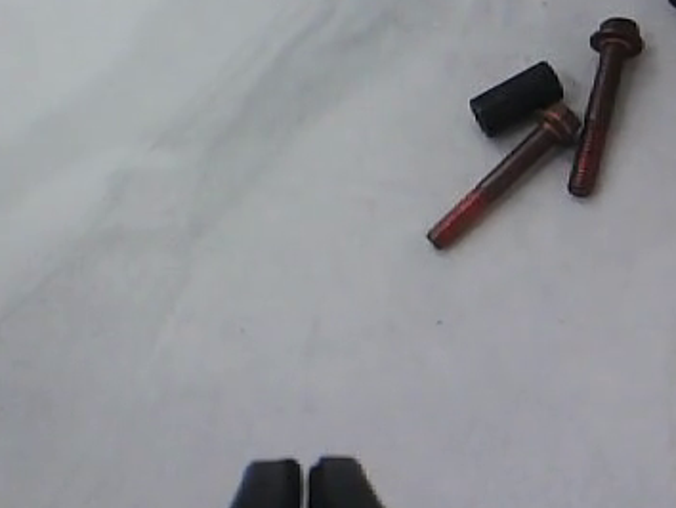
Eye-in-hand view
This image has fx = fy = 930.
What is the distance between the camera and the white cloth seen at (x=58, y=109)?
The camera is 46.2 centimeters from the white cloth seen at (x=58, y=109).
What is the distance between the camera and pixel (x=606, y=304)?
The camera is 34.7 centimeters from pixel (x=606, y=304).
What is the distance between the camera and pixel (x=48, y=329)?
The camera is 41.2 centimeters from pixel (x=48, y=329).
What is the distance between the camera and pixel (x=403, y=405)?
The camera is 35.3 centimeters from pixel (x=403, y=405).
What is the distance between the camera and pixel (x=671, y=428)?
The camera is 32.4 centimeters from pixel (x=671, y=428).
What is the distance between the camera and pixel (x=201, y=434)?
The camera is 37.1 centimeters from pixel (x=201, y=434).
